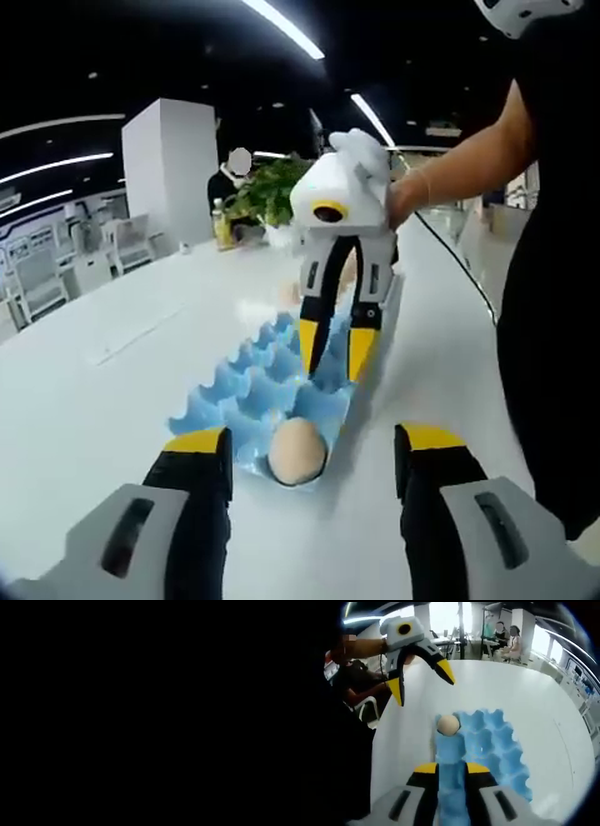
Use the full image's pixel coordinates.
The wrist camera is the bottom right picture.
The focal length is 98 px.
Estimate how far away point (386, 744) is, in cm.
18.5
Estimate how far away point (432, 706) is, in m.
0.26
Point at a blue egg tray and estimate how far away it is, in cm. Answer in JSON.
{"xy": [487, 742], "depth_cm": 15.5}
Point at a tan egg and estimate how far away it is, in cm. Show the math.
Pixel: (447, 724)
Edges: (436, 726), (460, 724)
Apparent span = √((460 - 436)² + (726 - 724)²) = 24 px
Real span ≈ 4.2 cm
Depth = focal length · real span / apparent span = 98 · 4.2 / 24 = 17.2 cm
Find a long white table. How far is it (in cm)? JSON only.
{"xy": [525, 695], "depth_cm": 28.2}
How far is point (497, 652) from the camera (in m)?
1.60
